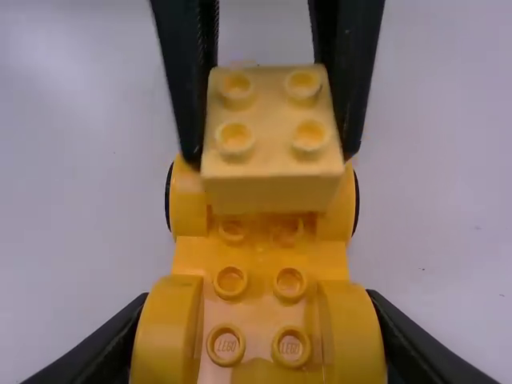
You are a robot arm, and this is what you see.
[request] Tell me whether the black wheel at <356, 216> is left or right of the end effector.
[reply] right
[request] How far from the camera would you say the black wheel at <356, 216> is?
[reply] 108 millimetres
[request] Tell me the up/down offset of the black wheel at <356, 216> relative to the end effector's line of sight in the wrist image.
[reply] 19 millimetres up
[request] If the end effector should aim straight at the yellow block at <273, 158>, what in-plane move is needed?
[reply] 3 millimetres to the right, 48 millimetres up
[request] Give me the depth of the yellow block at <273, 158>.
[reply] 75 millimetres
